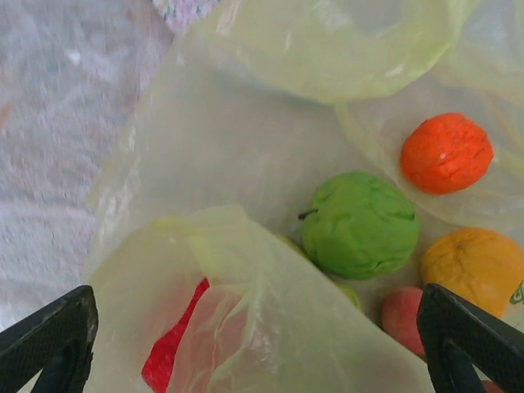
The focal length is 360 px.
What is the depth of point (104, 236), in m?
0.234
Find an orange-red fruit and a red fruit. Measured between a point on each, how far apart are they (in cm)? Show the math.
Orange-red fruit: at (447, 154), depth ≈ 25.9 cm
Red fruit: at (400, 305), depth ≈ 23.8 cm
Offset in the image plane ≈ 11.1 cm
Depth offset = 25.9 - 23.8 = 2.1 cm
Straight-line distance = √(offset in the image plane² + depth offset²) = √(11.1² + 2.1²) = 11.3 cm
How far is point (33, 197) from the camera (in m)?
0.231
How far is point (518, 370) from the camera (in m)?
0.061
